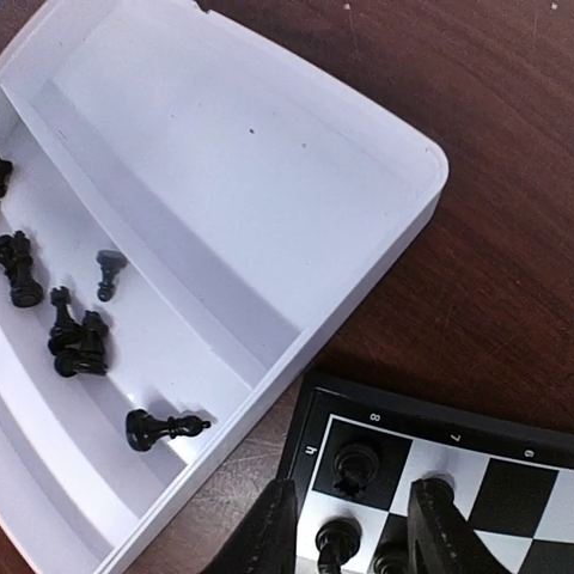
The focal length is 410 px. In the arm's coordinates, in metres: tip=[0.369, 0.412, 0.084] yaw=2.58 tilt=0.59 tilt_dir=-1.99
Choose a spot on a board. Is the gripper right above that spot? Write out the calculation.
Board: pixel (559, 502)
Going straight down, the gripper lands at: (365, 452)
Error right in the picture ≈ 0.080 m
Error up in the picture ≈ -0.029 m
Picture right, in the arm's axes = (cos(yaw), sin(yaw)) = (cos(2.58), sin(2.58)) = (-0.846, 0.533)
Picture up, in the arm's axes = (-sin(yaw), cos(yaw)) = (-0.533, -0.846)
Move = error right × picture right + error up × picture up = 0.080 × (-0.846, 0.533) + (-0.029) × (-0.533, -0.846) = (-0.052, 0.067) m
New position = tip + move = (0.369, 0.412) + (-0.052, 0.067) = (0.317, 0.479) m
Distance to move = √((-0.052)² + 0.067²) = 0.085 m
Lined up (within 0.02 m)? 0.085 ≥ 0.02, so no
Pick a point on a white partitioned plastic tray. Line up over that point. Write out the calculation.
White partitioned plastic tray: pixel (168, 138)
Going straight down, the gripper lands at: (365, 452)
Error right in the picture ≈ -0.097 m
Error up in the picture ≈ 0.146 m
Picture right, in the arm's axes = (cos(yaw), sin(yaw)) = (cos(2.58), sin(2.58)) = (-0.846, 0.533)
Picture up, in the arm's axes = (-sin(yaw), cos(yaw)) = (-0.533, -0.846)
Move = error right × picture right + error up × picture up = -0.097 × (-0.846, 0.533) + 0.146 × (-0.533, -0.846) = (0.004, -0.175) m
New position = tip + move = (0.369, 0.412) + (0.004, -0.175) = (0.373, 0.237) m
Distance to move = √(0.004² + (-0.175)²) = 0.175 m
Lined up to begin with (within 0.02 m)? 0.175 ≥ 0.02, so no
